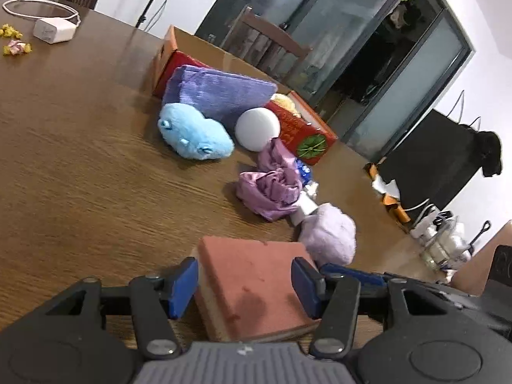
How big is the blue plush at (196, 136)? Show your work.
Physical size: about 8.9 cm
Endpoints: (159, 114), (228, 156)
Size in the image = sqrt((228 - 159)^2 + (156 - 114)^2) = 81 px
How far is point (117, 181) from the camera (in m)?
0.21
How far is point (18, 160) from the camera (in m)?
0.16
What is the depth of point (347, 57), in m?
2.13
